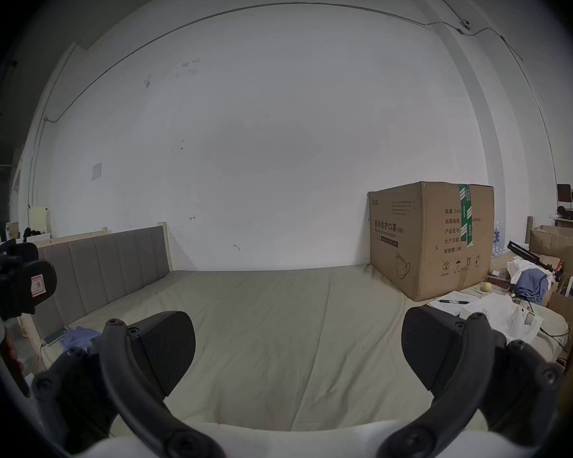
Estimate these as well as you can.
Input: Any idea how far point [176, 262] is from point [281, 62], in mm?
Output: About 1790 mm
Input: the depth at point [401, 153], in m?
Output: About 1.095 m
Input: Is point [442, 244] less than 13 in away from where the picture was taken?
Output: No
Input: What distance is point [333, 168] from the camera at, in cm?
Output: About 115.7 cm
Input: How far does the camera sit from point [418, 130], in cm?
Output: About 105.2 cm
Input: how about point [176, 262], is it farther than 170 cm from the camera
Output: No
